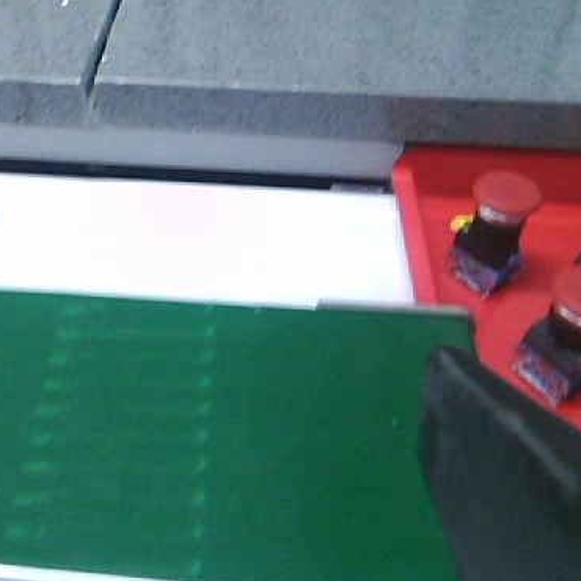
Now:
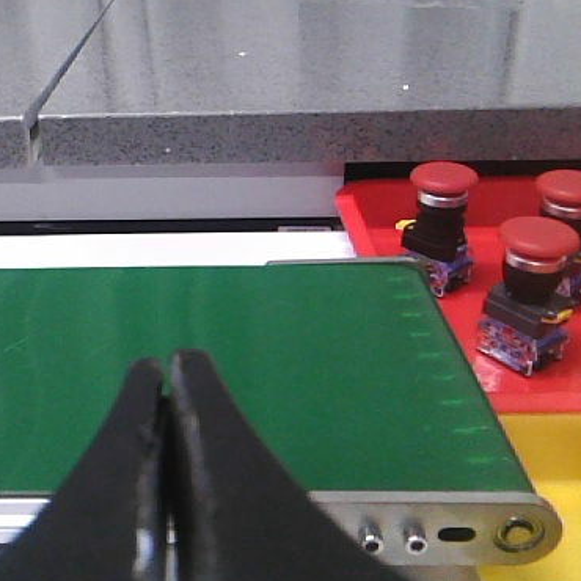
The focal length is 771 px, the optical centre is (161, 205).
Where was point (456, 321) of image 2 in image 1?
[496, 335]
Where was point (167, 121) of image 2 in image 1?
[226, 94]
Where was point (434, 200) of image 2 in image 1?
[492, 216]
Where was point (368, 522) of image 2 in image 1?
out of view
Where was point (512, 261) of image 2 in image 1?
[561, 312]
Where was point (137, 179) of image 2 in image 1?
[192, 136]
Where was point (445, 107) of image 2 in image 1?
[521, 96]
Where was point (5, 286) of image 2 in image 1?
[68, 316]
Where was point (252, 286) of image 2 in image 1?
[302, 336]
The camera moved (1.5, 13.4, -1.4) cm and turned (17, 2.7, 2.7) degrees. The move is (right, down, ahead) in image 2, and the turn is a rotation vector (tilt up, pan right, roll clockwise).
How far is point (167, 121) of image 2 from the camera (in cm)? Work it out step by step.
Same point in image 1: (226, 94)
Lens distortion: small
With the camera's turn undone = (226, 94) rotated by (-17, -2.7, -2.7) degrees = (189, 322)
Disparity in y = 322 - 121 = 201 px
Pixels from centre = 322 - 205 = 117 px
Depth = (focal length * move down - pixels from centre * move ahead) / disparity = (771 * 13.4 - 117 * (-1.4)) / 201 = (10331.4 - (-163.8)) / 201 = 10495.2 / 201 = 52.2 cm
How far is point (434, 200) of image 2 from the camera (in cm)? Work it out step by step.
Same point in image 1: (492, 216)
Lens distortion: small
With the camera's turn undone = (492, 216) rotated by (-17, -2.7, -2.7) degrees = (469, 435)
Disparity in y = 435 - 200 = 235 px
Pixels from centre = 435 - 205 = 230 px
Depth = (focal length * move down - pixels from centre * move ahead) / disparity = (771 * 13.4 - 230 * (-1.4)) / 235 = (10331.4 - (-322)) / 235 = 10653.4 / 235 = 45.3 cm
